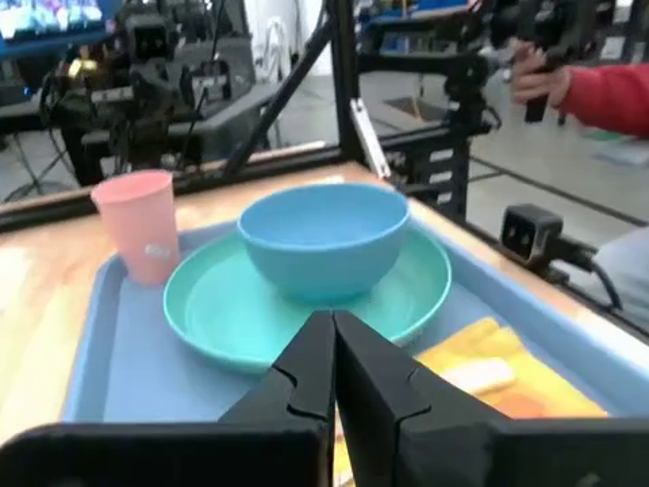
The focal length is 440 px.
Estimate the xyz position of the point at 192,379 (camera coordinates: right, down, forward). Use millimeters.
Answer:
(-101, 104, 326)

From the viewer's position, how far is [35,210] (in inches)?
27.59

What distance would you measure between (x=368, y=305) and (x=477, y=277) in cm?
9.7

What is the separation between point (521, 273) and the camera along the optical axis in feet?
1.38

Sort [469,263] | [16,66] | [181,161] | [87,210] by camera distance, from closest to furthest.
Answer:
[469,263]
[87,210]
[181,161]
[16,66]

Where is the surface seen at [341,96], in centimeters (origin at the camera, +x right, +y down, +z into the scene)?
(2.8, -25.7, 77.4)

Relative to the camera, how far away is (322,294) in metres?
0.35

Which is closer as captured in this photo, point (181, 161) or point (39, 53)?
point (181, 161)

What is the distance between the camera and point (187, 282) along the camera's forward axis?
40.7cm

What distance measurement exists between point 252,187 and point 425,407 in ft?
2.28

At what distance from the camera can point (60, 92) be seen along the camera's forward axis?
0.75 meters

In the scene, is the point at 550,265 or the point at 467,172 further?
the point at 467,172

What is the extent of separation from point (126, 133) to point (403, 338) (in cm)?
56.1

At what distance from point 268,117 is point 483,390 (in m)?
0.59

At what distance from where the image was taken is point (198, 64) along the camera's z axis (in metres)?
0.57

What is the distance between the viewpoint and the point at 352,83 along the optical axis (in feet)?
2.51

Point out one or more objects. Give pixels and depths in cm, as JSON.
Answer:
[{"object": "red sleeve", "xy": [628, 94], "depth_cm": 74.4}]

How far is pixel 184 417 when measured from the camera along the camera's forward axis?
11.49 inches
